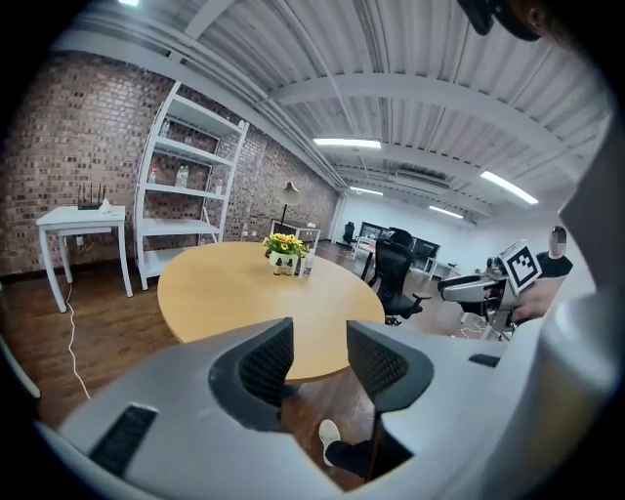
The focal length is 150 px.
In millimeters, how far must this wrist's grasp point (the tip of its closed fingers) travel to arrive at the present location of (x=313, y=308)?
426

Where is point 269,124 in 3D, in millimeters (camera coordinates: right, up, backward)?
(-894, 2331, -2300)

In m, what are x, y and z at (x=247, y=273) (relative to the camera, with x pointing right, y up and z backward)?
(-0.295, -0.125, -0.600)

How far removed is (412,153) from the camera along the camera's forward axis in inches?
94.68

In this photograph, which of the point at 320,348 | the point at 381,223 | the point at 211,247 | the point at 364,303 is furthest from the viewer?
the point at 381,223

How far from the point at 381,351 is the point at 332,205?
6.46 metres

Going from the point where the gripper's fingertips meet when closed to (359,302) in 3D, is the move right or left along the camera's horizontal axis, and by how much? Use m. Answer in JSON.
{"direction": "right", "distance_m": 0.190}

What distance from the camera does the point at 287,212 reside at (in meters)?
3.79

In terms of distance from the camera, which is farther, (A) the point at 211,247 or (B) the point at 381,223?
(B) the point at 381,223

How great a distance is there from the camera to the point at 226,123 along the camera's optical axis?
1.22m

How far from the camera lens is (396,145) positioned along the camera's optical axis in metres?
2.51

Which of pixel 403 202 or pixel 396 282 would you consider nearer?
pixel 396 282

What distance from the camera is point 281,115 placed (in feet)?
6.68

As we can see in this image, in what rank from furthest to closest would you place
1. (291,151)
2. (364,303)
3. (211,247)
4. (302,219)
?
(302,219) → (291,151) → (211,247) → (364,303)

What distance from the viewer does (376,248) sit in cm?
149.7

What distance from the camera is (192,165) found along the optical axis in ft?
5.03

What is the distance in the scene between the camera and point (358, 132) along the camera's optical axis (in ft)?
8.44

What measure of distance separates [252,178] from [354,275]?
2598mm

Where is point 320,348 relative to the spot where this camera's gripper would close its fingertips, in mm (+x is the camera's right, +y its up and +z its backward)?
(6, -212, -224)

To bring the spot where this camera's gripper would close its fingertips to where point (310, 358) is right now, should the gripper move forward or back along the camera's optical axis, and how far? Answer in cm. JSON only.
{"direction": "forward", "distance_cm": 18.5}

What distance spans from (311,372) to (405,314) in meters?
1.37

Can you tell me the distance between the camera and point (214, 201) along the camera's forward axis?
202.9cm

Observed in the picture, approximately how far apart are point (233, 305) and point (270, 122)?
128.96 inches

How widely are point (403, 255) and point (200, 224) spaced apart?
235.3 cm

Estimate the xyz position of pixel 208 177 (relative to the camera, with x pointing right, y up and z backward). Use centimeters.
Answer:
(-157.5, 100.4, -177.8)

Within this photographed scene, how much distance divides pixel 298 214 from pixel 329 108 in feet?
9.08
